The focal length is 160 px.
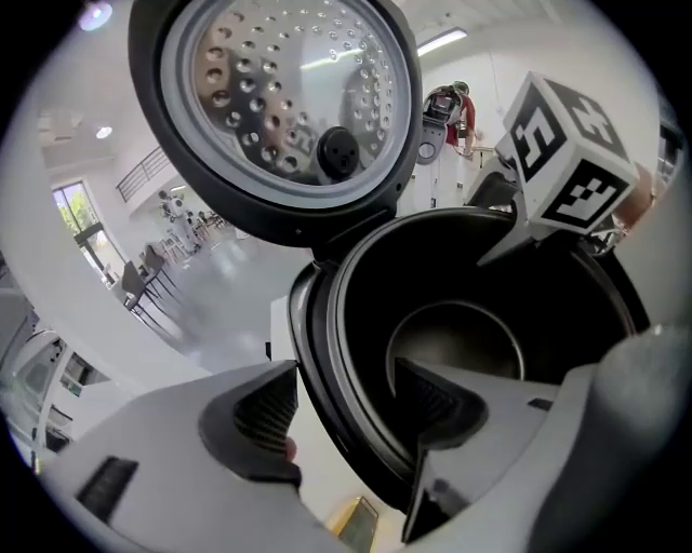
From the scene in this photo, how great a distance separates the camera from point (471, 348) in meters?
0.144

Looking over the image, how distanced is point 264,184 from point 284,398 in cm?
12.9

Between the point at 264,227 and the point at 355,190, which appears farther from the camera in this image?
the point at 355,190

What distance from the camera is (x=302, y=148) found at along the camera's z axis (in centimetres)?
10.5

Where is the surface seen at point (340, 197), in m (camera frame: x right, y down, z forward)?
(-0.006, -0.073, 0.140)

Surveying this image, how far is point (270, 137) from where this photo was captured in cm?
8.5

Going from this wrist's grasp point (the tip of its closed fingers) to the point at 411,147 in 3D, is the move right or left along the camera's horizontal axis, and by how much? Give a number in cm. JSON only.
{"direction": "right", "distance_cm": 7.5}

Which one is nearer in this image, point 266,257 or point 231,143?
point 231,143

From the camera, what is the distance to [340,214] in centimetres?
14.6

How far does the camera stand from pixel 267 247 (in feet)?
6.766

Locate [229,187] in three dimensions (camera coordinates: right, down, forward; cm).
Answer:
(-7.1, -5.5, 7.9)

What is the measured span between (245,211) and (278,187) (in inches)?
1.14

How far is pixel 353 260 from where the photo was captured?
0.115 metres

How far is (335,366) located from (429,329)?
128 millimetres

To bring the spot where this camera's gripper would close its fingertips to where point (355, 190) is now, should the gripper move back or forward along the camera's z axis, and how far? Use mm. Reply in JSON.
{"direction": "forward", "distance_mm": 39}

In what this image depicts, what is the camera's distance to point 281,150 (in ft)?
0.313

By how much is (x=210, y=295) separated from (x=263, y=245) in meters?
0.976

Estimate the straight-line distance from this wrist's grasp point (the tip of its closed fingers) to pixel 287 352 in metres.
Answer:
0.251

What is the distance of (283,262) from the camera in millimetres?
1733

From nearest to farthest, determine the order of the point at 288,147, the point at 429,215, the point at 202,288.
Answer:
the point at 288,147 → the point at 429,215 → the point at 202,288

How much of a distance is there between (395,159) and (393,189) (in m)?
0.037

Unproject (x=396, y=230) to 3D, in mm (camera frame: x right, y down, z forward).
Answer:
(42, -39, 131)

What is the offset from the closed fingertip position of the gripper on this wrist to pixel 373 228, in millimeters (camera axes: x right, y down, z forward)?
(24, -110, 73)

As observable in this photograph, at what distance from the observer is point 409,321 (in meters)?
0.168

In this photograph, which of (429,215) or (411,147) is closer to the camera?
(429,215)

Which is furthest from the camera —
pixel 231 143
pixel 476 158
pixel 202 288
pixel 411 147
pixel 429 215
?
pixel 202 288

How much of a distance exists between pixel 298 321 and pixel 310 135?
143 mm
